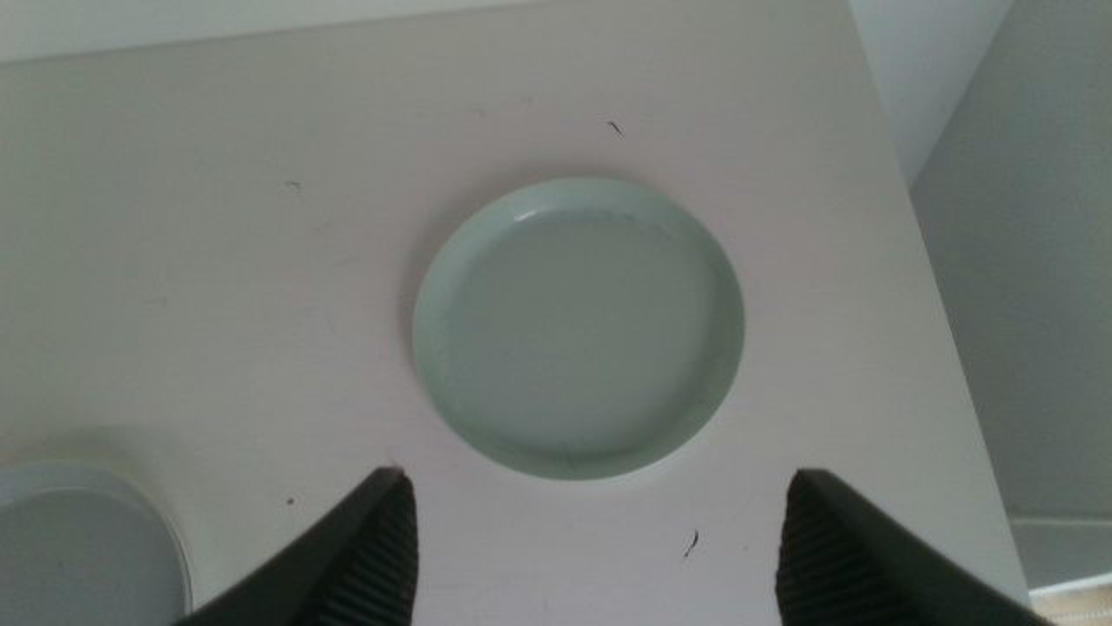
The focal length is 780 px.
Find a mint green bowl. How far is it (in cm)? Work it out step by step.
Position in the image: (579, 326)
Edges: (412, 328), (742, 328)
Span in pixels = 742 - 412 = 330 px
Actual span ~ 18.8 cm
Depth = focal length * actual span / span in pixels = 780 * 18.8 / 330 = 44.4 cm
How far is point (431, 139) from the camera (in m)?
0.533
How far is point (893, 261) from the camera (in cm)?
46.2
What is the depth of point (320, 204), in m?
0.519
